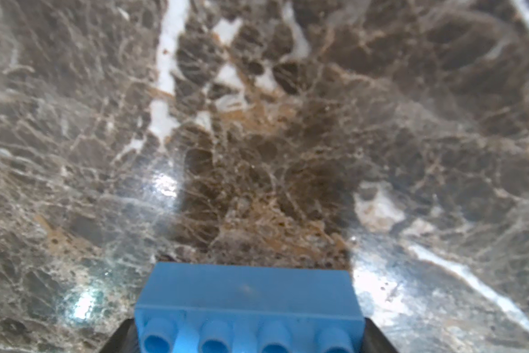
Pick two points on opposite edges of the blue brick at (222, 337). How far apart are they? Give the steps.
Physical size ≈ 6.0 cm
Edge pixels: (138, 334), (360, 344)
Size in the image = √((360 − 138)² + (344 − 334)²) = 222 px
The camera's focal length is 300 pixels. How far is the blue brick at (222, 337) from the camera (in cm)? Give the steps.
Depth = focal length × physical size / size in the image = 300 × 6.0 / 222 = 8.1 cm
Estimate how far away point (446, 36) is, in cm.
7.5
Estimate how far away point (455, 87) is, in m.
0.08
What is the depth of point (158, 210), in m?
0.10
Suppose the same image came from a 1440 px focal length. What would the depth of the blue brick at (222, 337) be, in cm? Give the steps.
Depth = focal length × physical size / size in the image = 1440 × 6.0 / 222 = 38.9 cm
